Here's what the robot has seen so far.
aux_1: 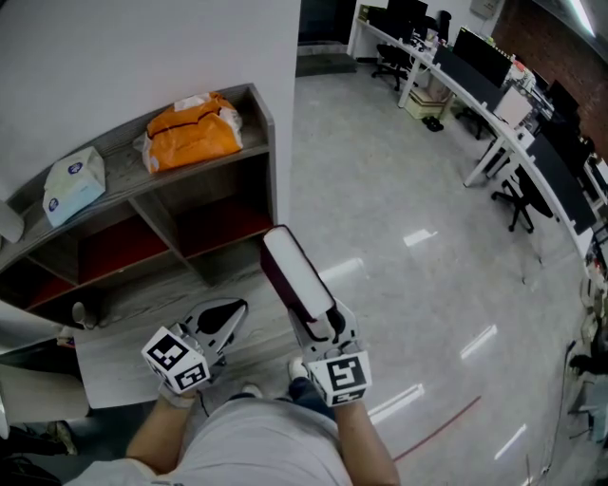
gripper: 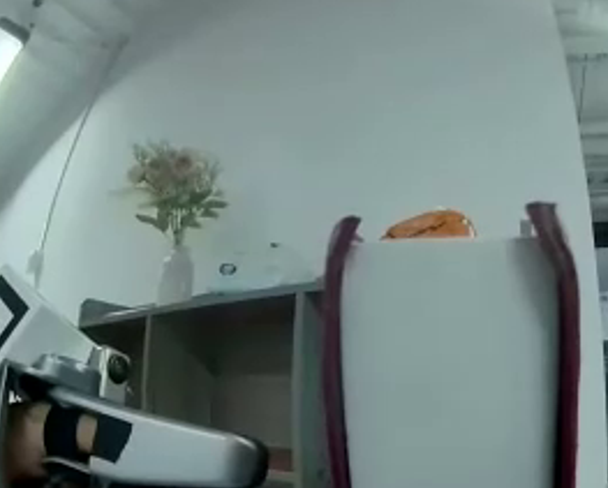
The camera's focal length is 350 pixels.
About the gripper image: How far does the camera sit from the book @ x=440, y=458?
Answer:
Roughly 5.0cm from the viewpoint.
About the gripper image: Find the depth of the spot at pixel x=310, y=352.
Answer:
Maybe 41.4cm.
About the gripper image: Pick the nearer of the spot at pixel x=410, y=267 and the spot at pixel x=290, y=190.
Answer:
The spot at pixel x=410, y=267 is nearer the lens.
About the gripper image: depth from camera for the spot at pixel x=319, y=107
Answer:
73.7cm.
